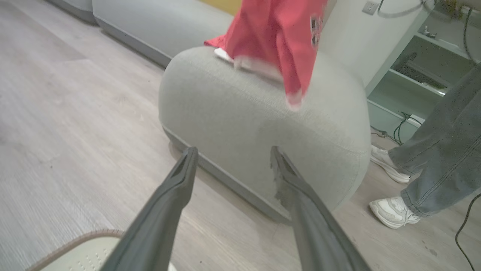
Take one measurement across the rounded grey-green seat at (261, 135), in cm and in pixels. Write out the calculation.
Physical size ≈ 56.7 cm
Edges: (164, 129), (370, 142)
Apparent size = √((370 - 164)² + (142 - 129)²) = 206 px
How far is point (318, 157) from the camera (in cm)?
38.4
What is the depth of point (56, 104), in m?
0.677
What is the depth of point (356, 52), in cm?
148.5
